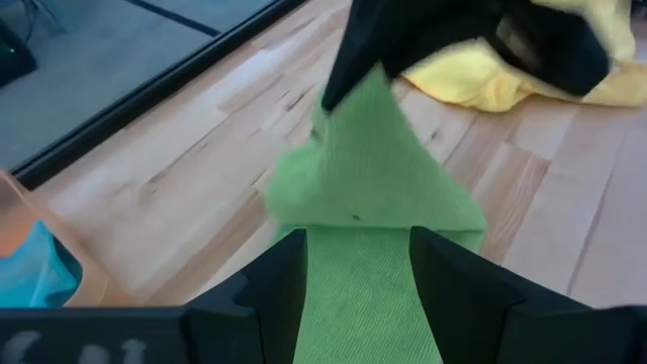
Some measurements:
**Question:** What is the distance that the fingertips are from the shallow orange bin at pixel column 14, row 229 in centimetres? A rough figure will do. Write numbers in words.
**Answer:** thirty-five centimetres

**Question:** How far should the hand move laterally to line up with the lime green towel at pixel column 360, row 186 in centimetres? A rough figure will do. Write numbers in words.
**Answer:** right by one centimetre

**Question:** Along the line the hand is pointing, how far ahead of the fingertips does the lime green towel lie in centimetres? A rough figure will do. Write numbers in words.
**Answer:** ten centimetres

